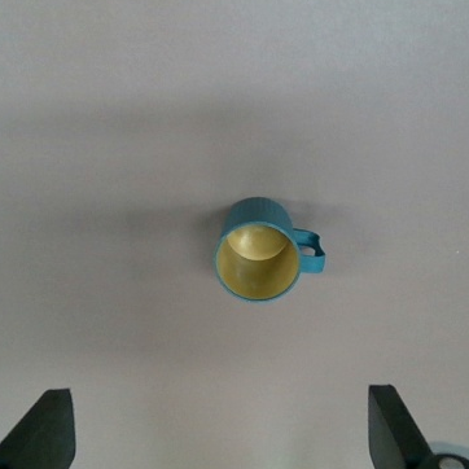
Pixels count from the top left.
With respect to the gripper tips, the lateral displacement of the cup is 2.2 centimetres to the right.
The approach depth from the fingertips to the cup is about 40.0 centimetres.
